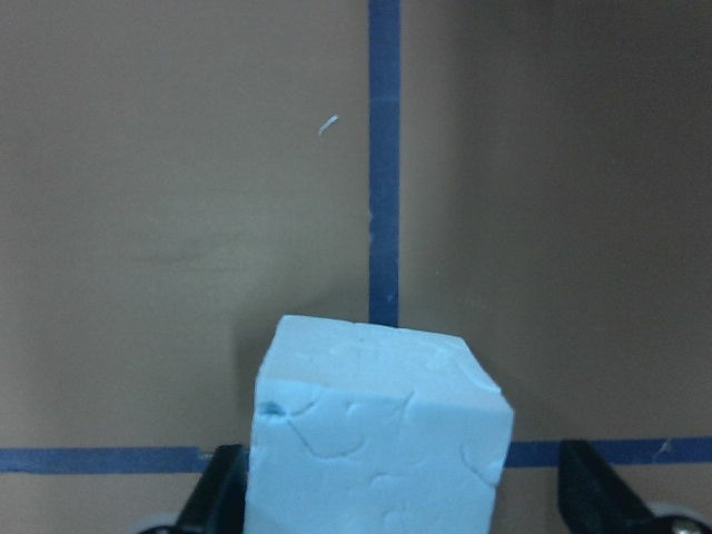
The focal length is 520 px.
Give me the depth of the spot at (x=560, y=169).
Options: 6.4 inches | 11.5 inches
6.4 inches
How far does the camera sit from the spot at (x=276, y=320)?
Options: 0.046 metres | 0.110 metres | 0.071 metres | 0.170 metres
0.170 metres
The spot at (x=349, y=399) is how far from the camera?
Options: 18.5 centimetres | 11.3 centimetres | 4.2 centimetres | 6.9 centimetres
11.3 centimetres
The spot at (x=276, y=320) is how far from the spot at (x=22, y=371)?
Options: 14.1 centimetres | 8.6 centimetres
8.6 centimetres
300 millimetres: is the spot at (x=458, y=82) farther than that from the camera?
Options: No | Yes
No
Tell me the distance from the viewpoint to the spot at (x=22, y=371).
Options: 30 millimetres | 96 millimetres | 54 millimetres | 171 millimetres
171 millimetres
